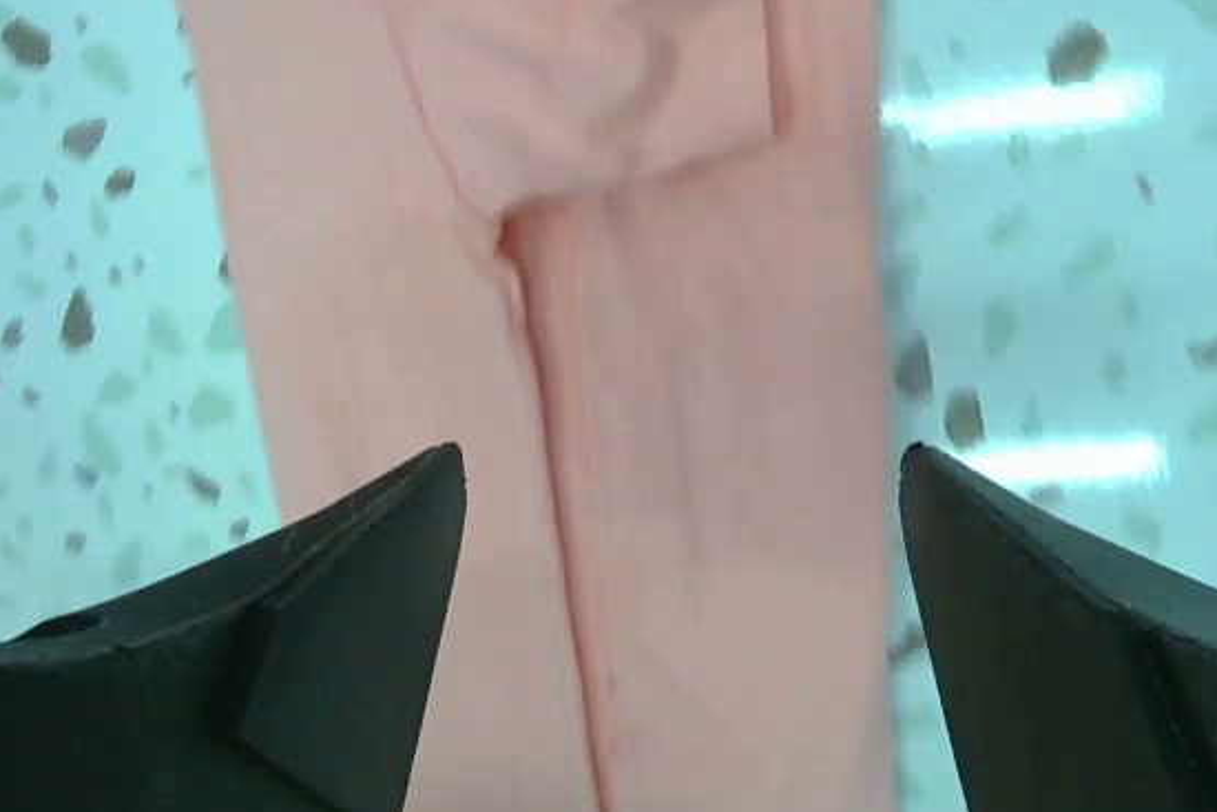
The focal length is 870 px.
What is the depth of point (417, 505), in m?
0.122
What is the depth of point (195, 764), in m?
0.068
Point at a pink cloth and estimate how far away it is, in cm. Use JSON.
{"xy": [541, 71], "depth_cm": 27.8}
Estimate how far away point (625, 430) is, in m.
0.299
